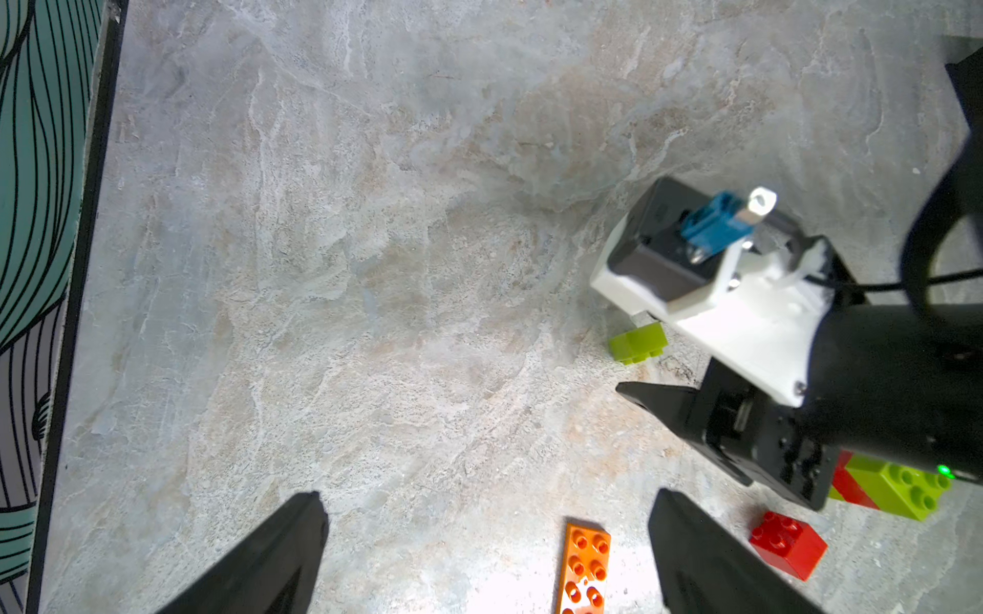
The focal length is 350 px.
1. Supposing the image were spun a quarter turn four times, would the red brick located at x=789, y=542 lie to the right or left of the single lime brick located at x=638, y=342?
right
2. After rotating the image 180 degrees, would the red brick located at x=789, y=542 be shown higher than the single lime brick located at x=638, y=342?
yes
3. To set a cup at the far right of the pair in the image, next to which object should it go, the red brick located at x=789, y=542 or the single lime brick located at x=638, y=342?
the red brick
